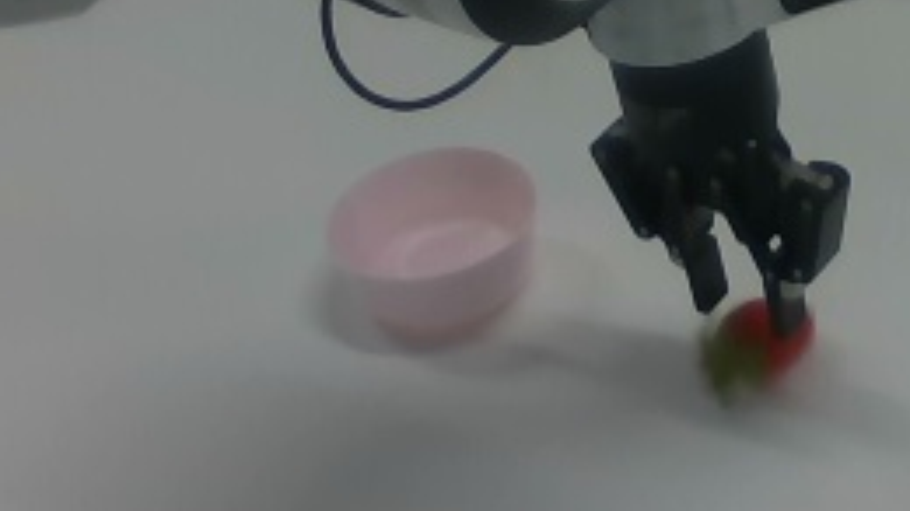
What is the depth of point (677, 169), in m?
1.01
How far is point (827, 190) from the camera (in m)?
0.98
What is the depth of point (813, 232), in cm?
98.3
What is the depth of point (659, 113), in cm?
96.2
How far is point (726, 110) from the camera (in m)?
0.96
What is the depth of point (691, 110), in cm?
95.6
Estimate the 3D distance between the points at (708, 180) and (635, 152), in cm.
5.9
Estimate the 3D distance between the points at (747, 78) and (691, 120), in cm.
3.2
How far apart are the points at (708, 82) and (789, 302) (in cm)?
14.3
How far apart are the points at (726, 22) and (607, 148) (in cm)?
13.6
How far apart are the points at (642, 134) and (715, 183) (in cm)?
4.5
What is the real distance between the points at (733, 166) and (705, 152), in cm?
2.9
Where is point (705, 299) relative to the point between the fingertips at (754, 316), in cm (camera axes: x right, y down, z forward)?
-2.4, -0.8, 0.4
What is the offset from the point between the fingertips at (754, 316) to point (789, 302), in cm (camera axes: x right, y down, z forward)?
1.5, -1.1, -3.5
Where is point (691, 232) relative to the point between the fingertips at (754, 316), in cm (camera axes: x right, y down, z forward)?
-3.2, -4.3, -1.0
